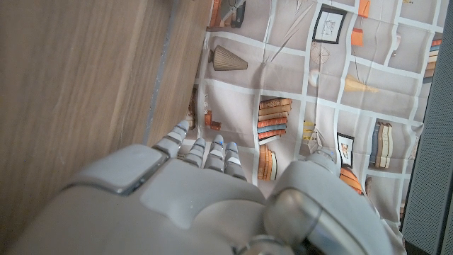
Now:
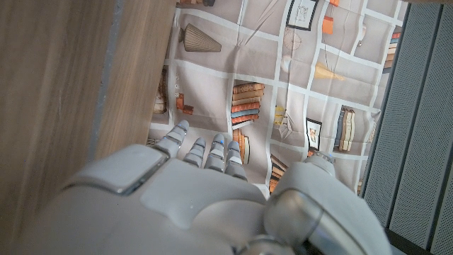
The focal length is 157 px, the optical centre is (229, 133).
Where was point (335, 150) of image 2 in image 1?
[370, 167]
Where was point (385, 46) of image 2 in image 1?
[424, 54]
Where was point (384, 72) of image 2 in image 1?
[425, 82]
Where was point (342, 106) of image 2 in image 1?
[377, 120]
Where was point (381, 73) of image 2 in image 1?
[421, 83]
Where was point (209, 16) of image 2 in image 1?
[237, 37]
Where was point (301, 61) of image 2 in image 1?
[330, 74]
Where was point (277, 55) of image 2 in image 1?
[304, 70]
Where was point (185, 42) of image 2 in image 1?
[214, 62]
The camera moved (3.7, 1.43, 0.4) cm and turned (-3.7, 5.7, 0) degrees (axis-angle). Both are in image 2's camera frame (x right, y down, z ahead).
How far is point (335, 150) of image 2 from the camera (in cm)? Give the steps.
Match in image 1: (370, 167)
Lens distortion: small
With the camera's turn undone = (370, 167) rotated by (3.7, -5.7, 0) degrees = (343, 154)
Disparity in x = 343 - 335 = 8 px, too small to triangulate
Depth ≈ 64.4 cm
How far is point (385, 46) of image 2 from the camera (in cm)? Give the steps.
Match in image 1: (424, 54)
Lens distortion: small, but non-square pixels can throw off triangulation
Depth ≈ 63.0 cm
